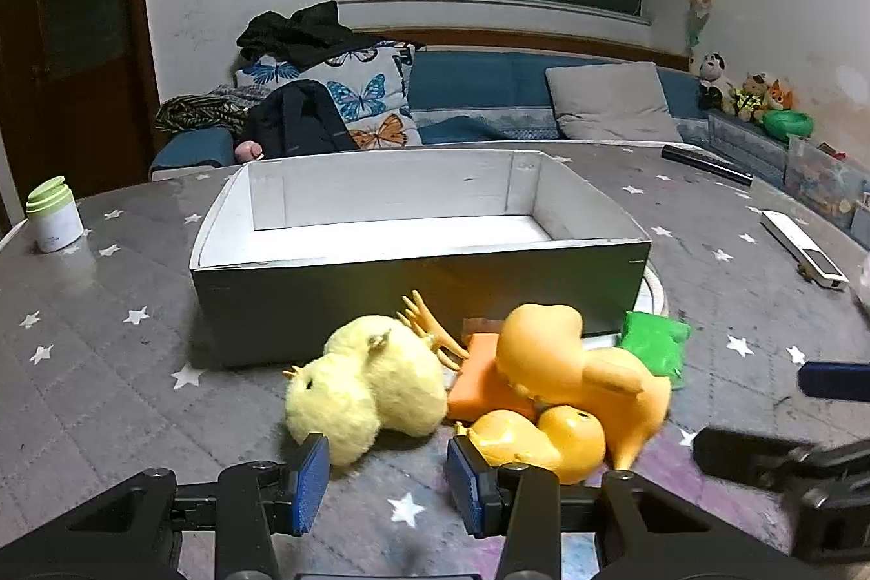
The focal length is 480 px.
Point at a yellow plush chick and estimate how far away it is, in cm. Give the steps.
Location: (329, 398)
Edges: (311, 362), (348, 463)
Size in the image = √((348 − 311)² + (463 − 362)²) = 108 px
Physical size ≈ 5.0 cm
Distance = focal length × physical size ÷ size in the image = 480 × 5.0 ÷ 108 = 22.2 cm
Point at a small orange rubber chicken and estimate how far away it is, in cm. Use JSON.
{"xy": [566, 442], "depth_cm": 19.6}
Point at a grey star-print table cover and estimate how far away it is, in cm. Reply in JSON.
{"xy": [68, 375], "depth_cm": 28.7}
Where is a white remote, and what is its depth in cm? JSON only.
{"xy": [778, 223], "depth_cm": 42.5}
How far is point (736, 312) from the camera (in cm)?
31.5
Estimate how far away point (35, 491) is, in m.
0.21
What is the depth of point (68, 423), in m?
0.25
